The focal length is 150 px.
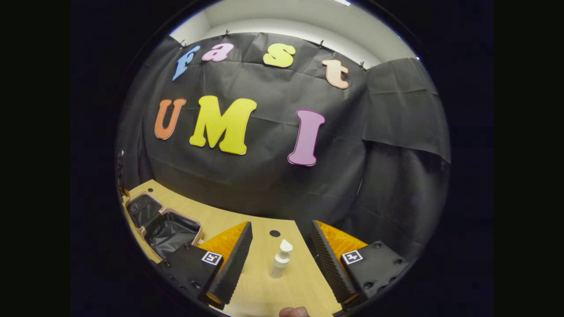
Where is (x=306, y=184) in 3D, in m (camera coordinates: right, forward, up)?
(0.144, 0.806, -0.081)

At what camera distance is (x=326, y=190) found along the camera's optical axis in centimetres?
83.6

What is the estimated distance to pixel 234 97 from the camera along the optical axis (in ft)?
2.157

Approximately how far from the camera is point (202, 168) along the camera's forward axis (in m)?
0.722

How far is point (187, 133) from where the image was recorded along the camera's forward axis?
67.0 centimetres

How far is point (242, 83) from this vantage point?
63.7 cm

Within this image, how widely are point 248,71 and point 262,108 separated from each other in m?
0.285

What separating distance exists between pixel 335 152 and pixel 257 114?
0.491m

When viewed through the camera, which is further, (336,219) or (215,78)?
(336,219)

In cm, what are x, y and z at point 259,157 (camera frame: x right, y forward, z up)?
(-10.6, 73.2, 8.5)

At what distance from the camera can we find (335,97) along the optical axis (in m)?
0.695

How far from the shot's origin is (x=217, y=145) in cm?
71.2

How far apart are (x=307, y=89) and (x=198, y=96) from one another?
0.624 m

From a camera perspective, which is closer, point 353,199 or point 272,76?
point 272,76

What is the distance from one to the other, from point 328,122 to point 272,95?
0.345m

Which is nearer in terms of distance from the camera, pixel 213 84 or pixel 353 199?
pixel 213 84

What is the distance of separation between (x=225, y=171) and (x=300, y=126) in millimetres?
483

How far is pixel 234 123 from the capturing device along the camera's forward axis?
2.259ft

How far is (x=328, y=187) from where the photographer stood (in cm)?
83.5

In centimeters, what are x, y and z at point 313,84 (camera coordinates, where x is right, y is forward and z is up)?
(18.5, 67.3, 56.3)

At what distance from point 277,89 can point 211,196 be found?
2.547 ft
